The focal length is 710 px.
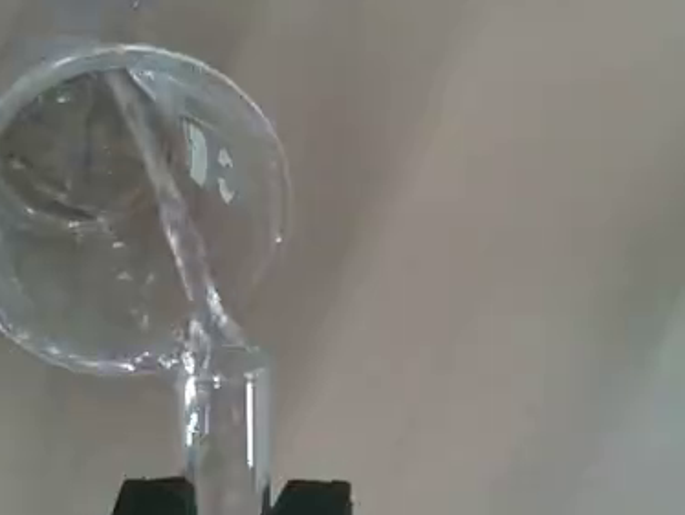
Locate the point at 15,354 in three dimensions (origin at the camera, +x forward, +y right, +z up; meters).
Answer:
(0.249, -0.120, -0.036)

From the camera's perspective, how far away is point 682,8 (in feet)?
1.110

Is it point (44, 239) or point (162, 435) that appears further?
point (162, 435)

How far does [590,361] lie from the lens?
39.3 centimetres

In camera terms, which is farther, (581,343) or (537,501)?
(537,501)

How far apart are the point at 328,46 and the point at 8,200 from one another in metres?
0.127

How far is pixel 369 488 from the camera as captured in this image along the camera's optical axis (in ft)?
1.148

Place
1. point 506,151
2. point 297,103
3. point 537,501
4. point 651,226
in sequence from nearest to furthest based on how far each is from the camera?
point 297,103
point 506,151
point 651,226
point 537,501

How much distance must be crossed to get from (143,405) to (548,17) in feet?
0.759

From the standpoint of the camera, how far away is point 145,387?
27.7 cm

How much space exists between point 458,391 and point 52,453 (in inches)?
7.60

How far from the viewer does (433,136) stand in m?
0.300

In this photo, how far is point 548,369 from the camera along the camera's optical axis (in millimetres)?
379

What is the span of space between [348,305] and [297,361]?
3.3 centimetres

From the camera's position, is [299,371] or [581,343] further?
[581,343]

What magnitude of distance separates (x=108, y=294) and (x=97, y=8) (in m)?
0.095

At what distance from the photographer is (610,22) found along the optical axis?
323mm

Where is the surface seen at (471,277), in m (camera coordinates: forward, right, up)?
(0.335, 0.059, -0.010)

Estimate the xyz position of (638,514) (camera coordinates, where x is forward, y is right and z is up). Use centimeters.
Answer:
(46.5, 19.0, -16.6)

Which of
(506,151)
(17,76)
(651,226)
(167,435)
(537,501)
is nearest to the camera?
(17,76)

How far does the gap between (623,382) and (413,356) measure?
14.8cm

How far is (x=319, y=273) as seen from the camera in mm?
297

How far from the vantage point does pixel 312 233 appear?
288 millimetres
